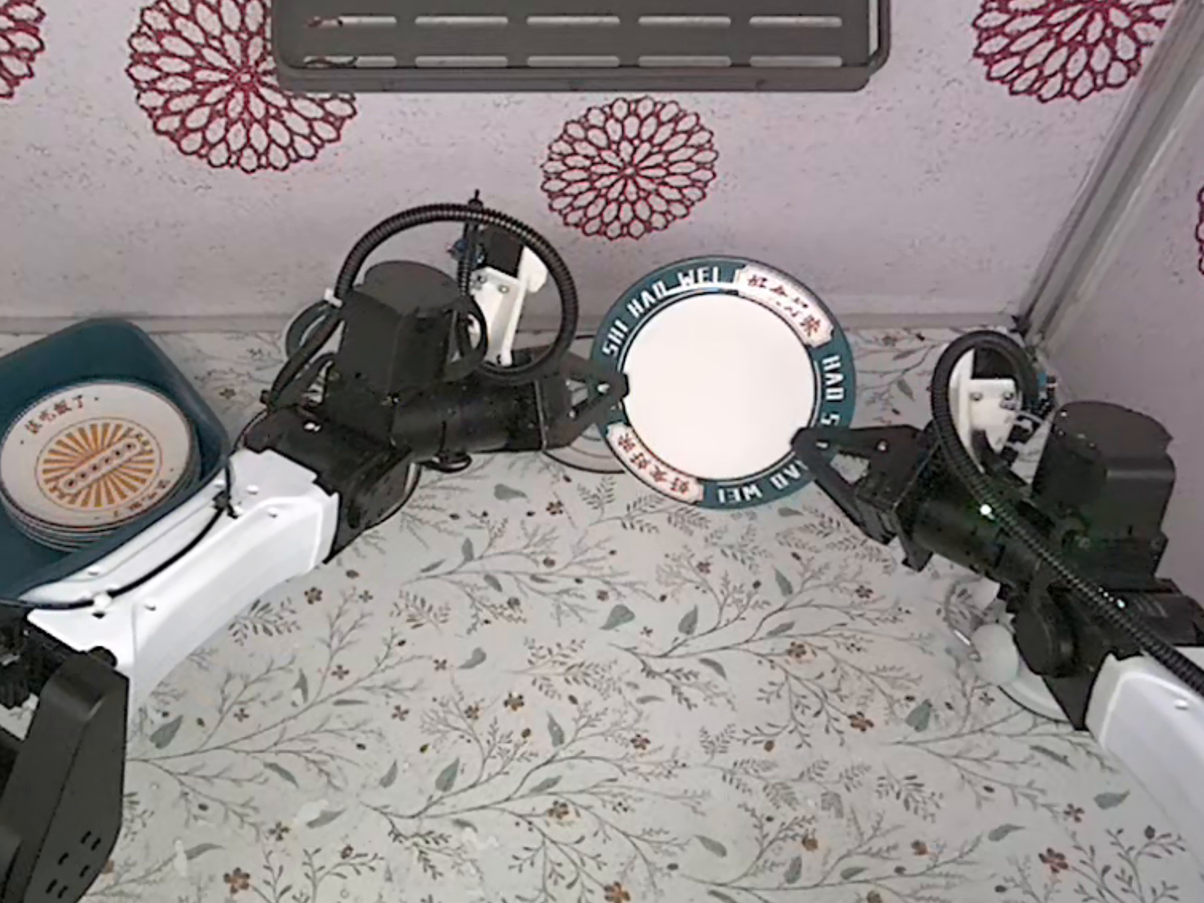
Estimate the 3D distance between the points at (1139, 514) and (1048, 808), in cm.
39.2
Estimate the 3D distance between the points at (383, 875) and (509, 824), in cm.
10.3
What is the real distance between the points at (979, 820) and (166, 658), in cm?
68.1
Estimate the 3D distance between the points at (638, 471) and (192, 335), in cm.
59.9
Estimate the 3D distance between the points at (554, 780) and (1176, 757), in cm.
47.0
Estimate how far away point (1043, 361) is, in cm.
128.7
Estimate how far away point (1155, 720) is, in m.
0.55
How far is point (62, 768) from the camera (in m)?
0.48
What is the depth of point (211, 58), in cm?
105.5
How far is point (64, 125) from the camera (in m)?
1.10
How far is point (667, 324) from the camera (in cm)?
83.8
